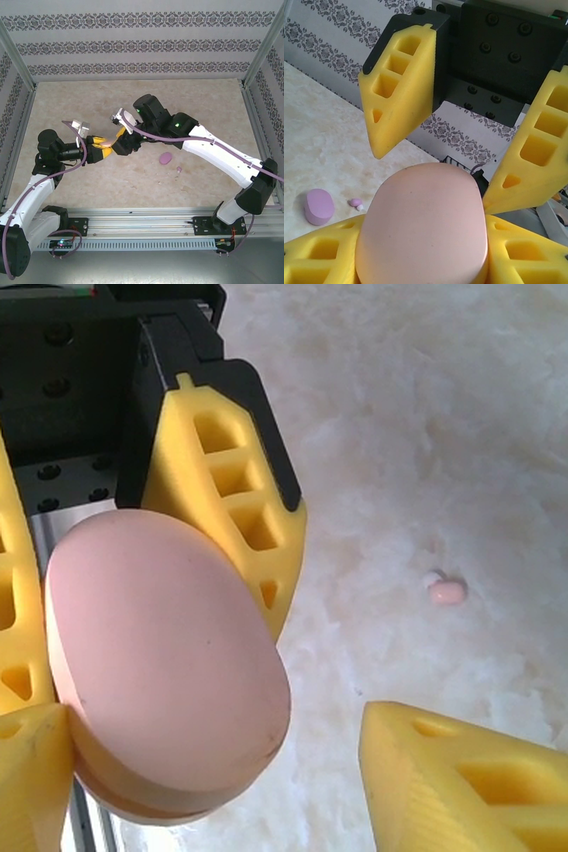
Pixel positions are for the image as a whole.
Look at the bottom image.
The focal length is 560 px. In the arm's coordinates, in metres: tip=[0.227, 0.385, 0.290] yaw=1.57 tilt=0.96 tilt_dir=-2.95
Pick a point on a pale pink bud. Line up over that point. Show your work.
Pale pink bud: pixel (446, 590)
Spot straight below the gripper: (219, 729)
Offset right in the image ≈ 0.082 m
Offset up in the image ≈ 0.115 m
Image right, in the arm's axes = (cos(yaw), sin(yaw)) = (cos(1.57), sin(1.57)) = (0.001, 1.000)
Image up, in the arm's axes = (-sin(yaw), cos(yaw)) = (-1.000, 0.001)
Move = offset right × image right + offset up × image up = 0.082 × (0.001, 1.000) + 0.115 × (-1.000, 0.001) = (-0.115, 0.082) m
Goal = tip + move = (0.227, 0.385) + (-0.115, 0.082) = (0.112, 0.467) m
Length of the move = √((-0.115)² + 0.082²) = 0.141 m
Already lined up (within 0.02 m)? 0.141 ≥ 0.02, so no
